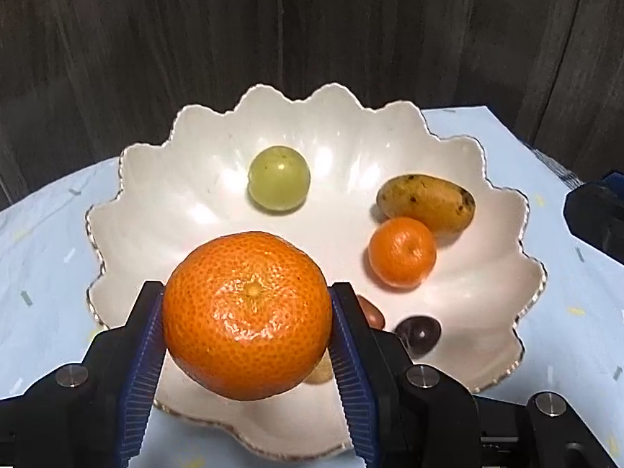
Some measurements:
[request] What gripper opening do I need for the large mandarin? Roughly is fine.
[reply] 41 mm.
[request] The large mandarin and the scalloped white bowl: which is further from the camera?
[reply] The scalloped white bowl.
[request] If you measured straight from the scalloped white bowl at pixel x=488, y=195 to the large mandarin at pixel x=247, y=313 with a ruler, what would you get? Roughly is fine.
[reply] 252 mm.
